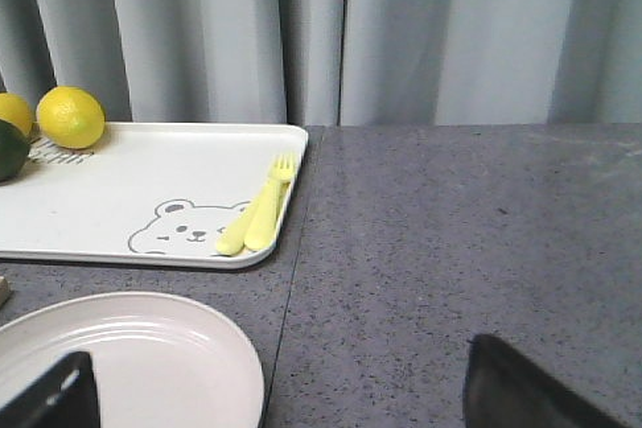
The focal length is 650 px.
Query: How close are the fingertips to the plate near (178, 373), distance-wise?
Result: approx. 0.305 meters
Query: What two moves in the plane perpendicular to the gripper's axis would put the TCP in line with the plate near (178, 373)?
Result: left 0.065 meters; down 0.165 meters
